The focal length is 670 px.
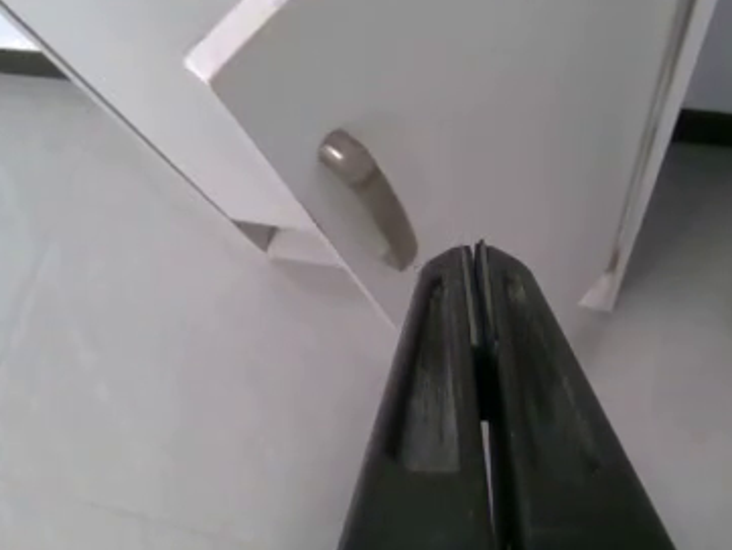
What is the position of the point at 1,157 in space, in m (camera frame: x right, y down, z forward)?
(-0.630, -0.203, 1.224)

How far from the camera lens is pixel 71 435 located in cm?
101.6

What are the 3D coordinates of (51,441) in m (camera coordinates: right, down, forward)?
(-0.466, 0.250, 1.026)

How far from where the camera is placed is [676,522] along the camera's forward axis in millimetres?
829

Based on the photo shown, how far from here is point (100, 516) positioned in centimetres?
97.6

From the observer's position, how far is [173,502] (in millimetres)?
945

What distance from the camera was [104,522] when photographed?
973 millimetres

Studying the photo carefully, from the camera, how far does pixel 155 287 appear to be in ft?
3.426

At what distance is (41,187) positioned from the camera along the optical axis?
3.859 feet

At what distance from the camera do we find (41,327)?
1083 mm

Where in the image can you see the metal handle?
[376,193]
